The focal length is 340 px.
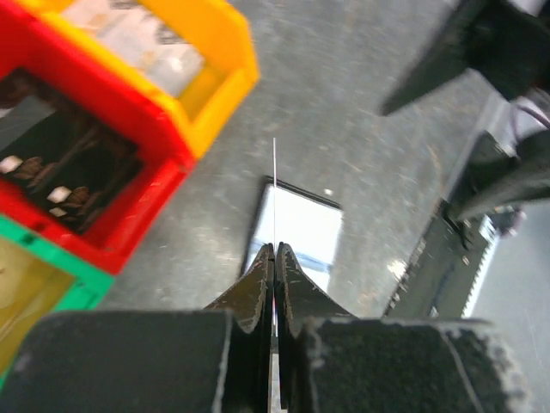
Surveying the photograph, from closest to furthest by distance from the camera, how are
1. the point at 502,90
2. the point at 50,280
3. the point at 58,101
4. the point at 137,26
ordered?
1. the point at 502,90
2. the point at 50,280
3. the point at 58,101
4. the point at 137,26

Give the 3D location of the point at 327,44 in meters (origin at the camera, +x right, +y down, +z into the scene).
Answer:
(0.064, -0.220, 0.452)

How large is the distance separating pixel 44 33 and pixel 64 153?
92 millimetres

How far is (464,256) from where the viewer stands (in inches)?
19.29

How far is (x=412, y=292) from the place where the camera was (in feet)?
1.434

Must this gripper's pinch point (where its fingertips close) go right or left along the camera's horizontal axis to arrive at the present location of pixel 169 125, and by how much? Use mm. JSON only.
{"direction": "left", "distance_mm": 85}

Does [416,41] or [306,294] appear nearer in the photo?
[306,294]

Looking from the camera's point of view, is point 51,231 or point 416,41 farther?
point 416,41

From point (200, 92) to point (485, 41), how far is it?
256 millimetres

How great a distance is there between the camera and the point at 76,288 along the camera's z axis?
0.781 ft

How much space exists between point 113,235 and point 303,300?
0.711 feet

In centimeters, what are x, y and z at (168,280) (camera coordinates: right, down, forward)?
(-10.4, 6.7, 31.0)

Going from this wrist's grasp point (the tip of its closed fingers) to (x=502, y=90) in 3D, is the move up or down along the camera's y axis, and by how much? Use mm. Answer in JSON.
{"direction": "up", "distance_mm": 98}

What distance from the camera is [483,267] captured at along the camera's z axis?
1.664ft

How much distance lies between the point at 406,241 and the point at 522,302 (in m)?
0.256

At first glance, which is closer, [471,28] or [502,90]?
[471,28]

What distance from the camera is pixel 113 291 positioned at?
28.9 cm

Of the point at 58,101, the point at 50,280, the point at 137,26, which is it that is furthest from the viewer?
the point at 137,26

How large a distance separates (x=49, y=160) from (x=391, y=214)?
1.255ft

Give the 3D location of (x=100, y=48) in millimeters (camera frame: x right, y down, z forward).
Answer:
(-129, -114, 239)

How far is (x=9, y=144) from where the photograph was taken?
0.867 ft

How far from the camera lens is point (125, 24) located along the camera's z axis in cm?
31.9

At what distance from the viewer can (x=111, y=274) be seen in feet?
0.851

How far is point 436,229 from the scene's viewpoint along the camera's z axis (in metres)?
0.477

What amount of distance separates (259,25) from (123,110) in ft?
0.732

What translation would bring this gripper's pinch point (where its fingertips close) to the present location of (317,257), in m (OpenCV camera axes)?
(0.043, 0.035, 0.219)

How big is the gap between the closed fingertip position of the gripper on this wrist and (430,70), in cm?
15.8
